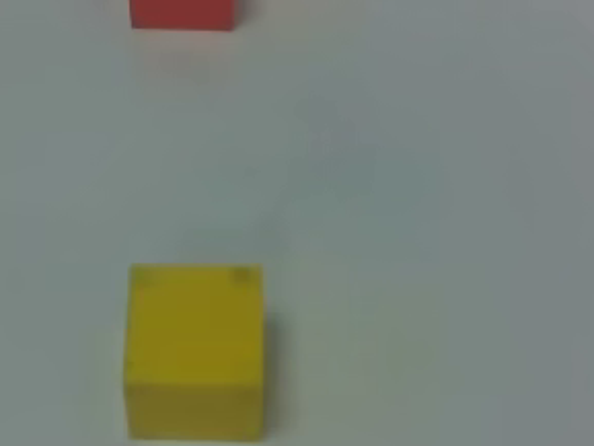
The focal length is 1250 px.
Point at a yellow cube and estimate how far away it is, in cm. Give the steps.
Location: (192, 373)
Edges: (194, 266), (194, 438)
Apparent span = 438 − 266 = 172 px
True span ≈ 5.2 cm
Depth = focal length × true span ÷ apparent span = 1250 × 5.2 ÷ 172 = 37.8 cm
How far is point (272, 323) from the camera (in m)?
0.40
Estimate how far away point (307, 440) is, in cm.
37.9
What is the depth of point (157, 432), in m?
0.37
